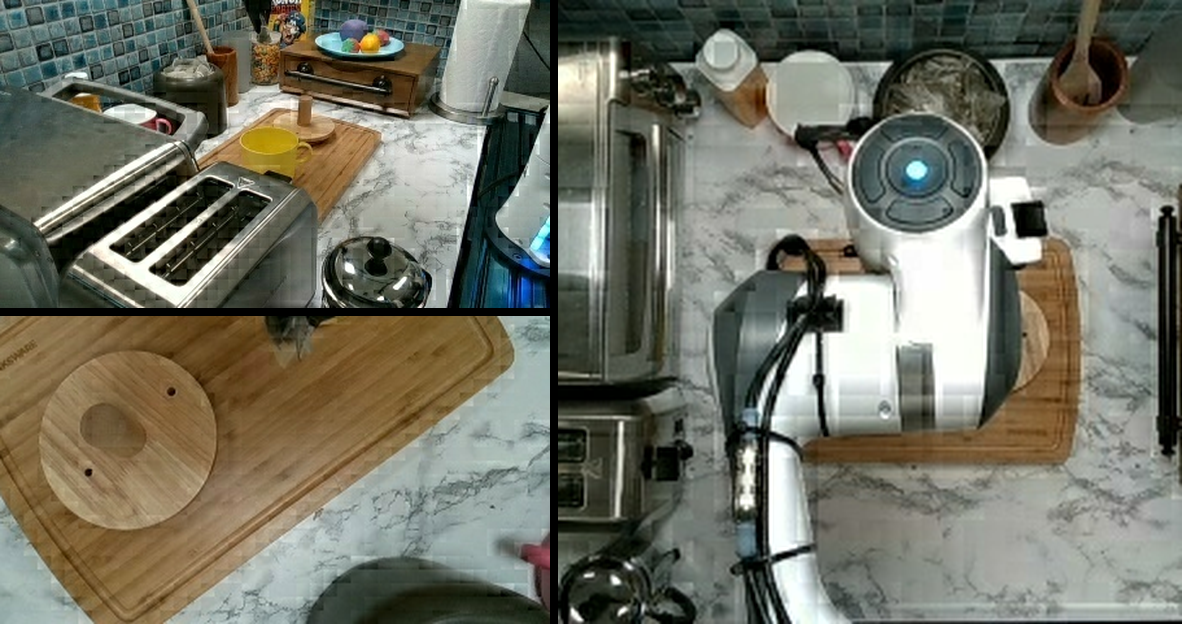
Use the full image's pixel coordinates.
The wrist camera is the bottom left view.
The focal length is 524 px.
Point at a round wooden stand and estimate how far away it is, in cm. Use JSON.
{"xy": [126, 440], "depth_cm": 36.0}
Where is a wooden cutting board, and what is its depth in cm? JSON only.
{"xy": [360, 411], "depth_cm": 42.1}
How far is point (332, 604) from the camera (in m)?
0.377
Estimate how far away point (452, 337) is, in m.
0.424
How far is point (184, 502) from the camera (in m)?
0.400
